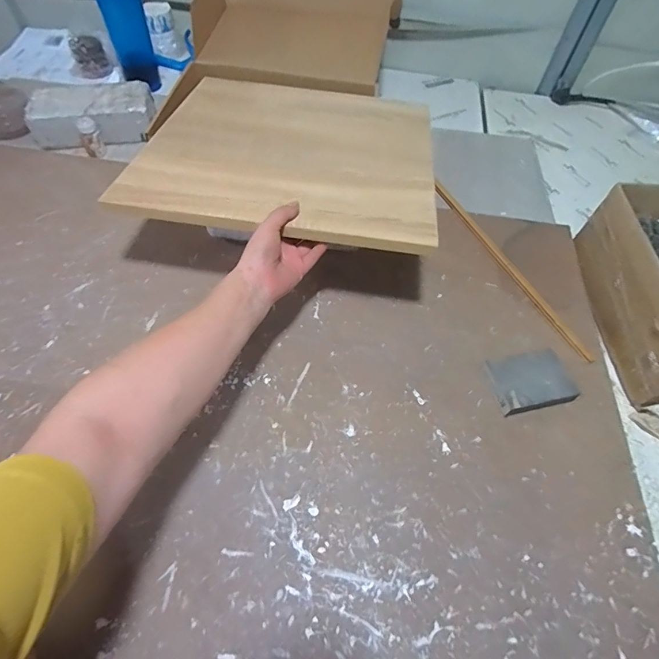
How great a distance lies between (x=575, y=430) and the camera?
50.9cm

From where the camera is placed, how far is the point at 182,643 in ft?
1.18

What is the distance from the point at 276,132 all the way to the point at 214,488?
500mm

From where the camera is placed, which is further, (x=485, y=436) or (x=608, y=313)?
(x=608, y=313)

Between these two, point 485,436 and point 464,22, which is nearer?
point 485,436

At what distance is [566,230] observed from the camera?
0.72 m

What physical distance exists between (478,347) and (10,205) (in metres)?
0.76

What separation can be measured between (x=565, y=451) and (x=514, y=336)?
0.16 metres

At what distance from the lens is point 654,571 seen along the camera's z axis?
424mm

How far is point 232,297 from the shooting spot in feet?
1.34

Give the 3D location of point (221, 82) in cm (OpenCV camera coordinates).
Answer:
(-18.9, -43.0, 73.0)

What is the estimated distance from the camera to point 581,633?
390 mm

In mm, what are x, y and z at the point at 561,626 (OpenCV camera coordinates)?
(219, 280, 392)

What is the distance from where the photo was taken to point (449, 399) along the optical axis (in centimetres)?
52.1

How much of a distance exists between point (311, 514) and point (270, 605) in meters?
0.09

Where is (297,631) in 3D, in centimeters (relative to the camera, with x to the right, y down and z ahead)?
(-2.9, 27.4, 37.2)

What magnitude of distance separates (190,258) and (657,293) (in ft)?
2.05

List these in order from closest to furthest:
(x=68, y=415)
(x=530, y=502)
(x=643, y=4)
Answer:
(x=68, y=415) < (x=530, y=502) < (x=643, y=4)

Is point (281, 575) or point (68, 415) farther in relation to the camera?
point (281, 575)

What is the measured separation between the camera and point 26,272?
596 mm

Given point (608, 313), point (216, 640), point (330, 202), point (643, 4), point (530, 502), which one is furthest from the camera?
point (643, 4)

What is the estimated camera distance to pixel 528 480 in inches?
18.65

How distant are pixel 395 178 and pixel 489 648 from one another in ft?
1.75
